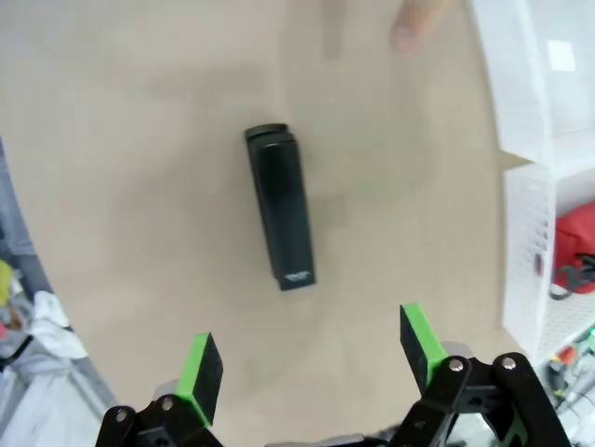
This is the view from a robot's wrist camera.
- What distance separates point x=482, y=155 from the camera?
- About 0.287 metres.
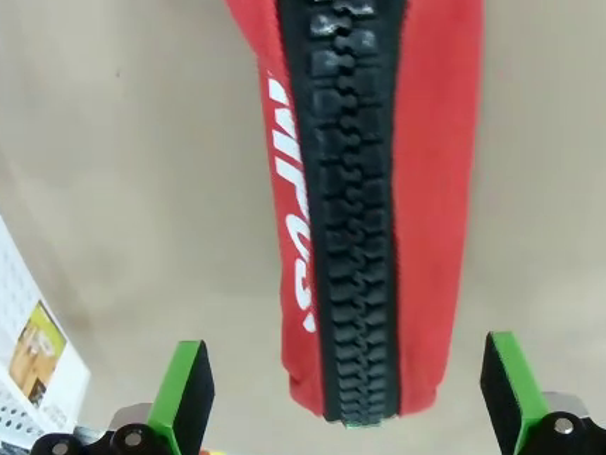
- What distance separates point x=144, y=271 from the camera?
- About 0.284 metres.
